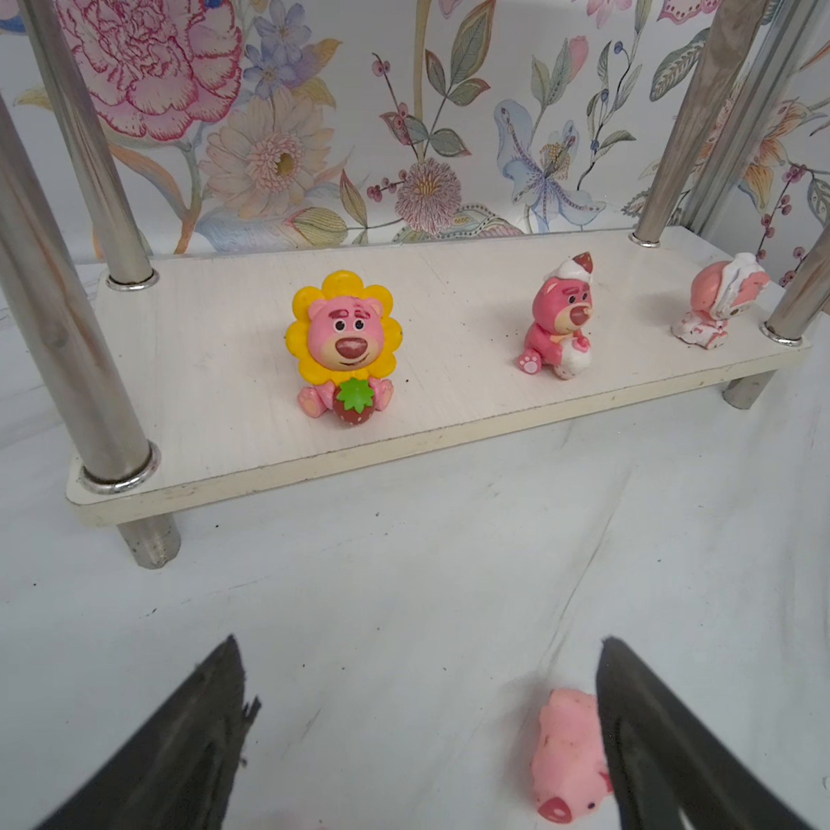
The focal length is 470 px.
Query: Sweeping sideways from the photo's centre, which direction gets you to the edge without ever passing the round pink-and-white toy at [721, 299], right or left?
A. left B. right
Result: A.
Query: To push the round pink-and-white toy at [721, 299] away from the yellow-maned toy at [344, 344], which side of the round pink-and-white toy at [721, 299] does my hand go on, left or right, from the camera's view?
A. right B. left
Result: B.
Query: Setting something down next to the yellow-maned toy at [344, 344] but not between the dark pink bear at [558, 319] and the yellow-maned toy at [344, 344], which side of the yellow-maned toy at [344, 344] should it go, left or right?
A. right B. left
Result: B.
